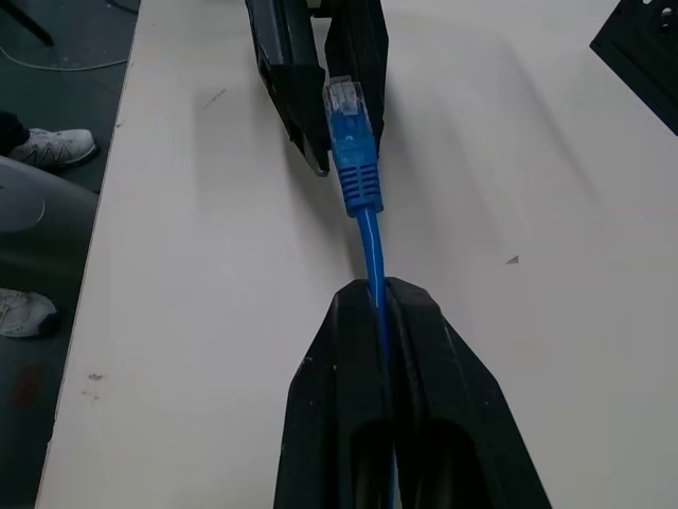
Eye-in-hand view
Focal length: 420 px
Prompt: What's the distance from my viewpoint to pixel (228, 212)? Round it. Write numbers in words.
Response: Seventeen centimetres

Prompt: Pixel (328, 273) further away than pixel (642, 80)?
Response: No

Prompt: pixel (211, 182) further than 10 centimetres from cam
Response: Yes

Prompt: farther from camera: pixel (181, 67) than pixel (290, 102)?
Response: Yes

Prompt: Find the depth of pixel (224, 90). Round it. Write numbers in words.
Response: Twenty centimetres

